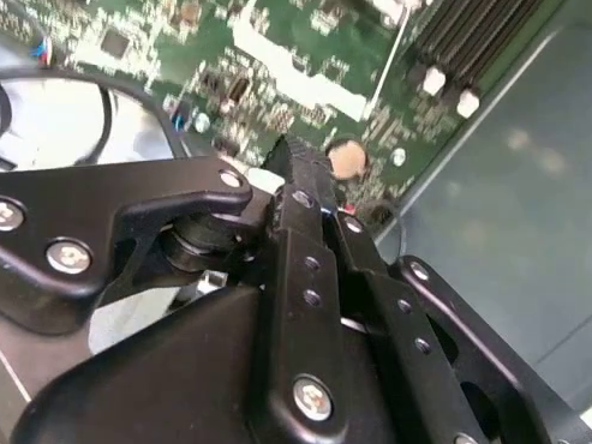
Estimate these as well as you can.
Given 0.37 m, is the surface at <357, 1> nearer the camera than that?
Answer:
Yes.
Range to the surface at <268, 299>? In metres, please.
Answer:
0.081 m.
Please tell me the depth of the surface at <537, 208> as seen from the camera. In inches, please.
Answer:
7.1 in.
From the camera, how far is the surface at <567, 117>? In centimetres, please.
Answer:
18.6 cm.
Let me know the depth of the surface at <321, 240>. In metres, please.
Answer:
0.111 m.
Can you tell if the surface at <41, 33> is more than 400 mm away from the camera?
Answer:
No.
